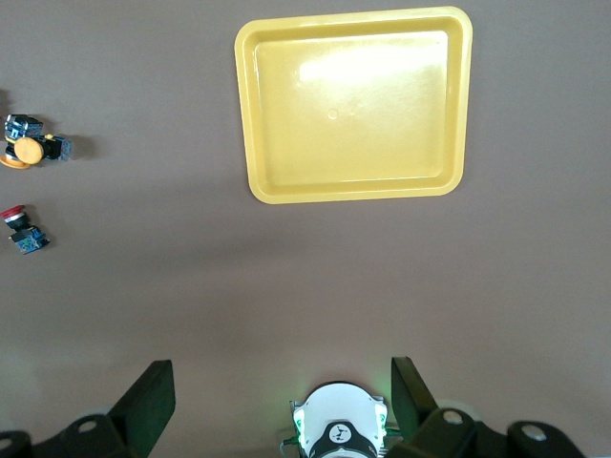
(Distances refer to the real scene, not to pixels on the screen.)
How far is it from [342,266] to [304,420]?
0.321 m

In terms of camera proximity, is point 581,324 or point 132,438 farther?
point 581,324

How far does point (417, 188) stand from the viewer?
58.0 cm

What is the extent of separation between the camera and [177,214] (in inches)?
24.69

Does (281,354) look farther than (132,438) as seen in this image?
Yes

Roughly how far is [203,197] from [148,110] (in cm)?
15.8

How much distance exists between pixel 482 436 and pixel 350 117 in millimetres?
527

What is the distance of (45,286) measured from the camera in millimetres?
677

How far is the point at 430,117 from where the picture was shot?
22.43 inches

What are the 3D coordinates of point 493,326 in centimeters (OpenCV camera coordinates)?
(34.2, 17.8, 67.7)

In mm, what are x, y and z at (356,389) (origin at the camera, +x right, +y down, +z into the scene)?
(97, 315, 727)

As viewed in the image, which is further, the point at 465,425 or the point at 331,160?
the point at 331,160

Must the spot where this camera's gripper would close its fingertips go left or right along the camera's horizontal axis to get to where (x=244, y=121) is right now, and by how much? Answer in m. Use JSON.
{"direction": "left", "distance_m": 0.084}

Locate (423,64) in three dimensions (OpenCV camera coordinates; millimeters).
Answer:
(172, -248, 546)

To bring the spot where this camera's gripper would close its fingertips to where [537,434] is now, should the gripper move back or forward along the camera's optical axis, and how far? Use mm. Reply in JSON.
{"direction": "back", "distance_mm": 71}

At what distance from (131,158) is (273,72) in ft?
0.886

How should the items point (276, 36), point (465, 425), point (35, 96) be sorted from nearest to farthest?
point (465, 425), point (276, 36), point (35, 96)

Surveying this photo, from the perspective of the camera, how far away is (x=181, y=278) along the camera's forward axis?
0.664 metres

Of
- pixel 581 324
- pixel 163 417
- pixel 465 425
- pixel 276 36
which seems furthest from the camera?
pixel 581 324

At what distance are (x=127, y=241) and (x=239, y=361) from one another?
12.00 inches

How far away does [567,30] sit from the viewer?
0.524 metres

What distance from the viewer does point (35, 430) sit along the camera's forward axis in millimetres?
781

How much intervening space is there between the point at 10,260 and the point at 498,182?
86.1cm

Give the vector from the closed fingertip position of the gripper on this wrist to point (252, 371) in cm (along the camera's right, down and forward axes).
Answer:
(-9.7, 21.6, 55.7)

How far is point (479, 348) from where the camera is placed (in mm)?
692

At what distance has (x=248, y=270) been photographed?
0.655 m

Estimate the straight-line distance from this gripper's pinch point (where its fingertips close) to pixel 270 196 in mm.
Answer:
441
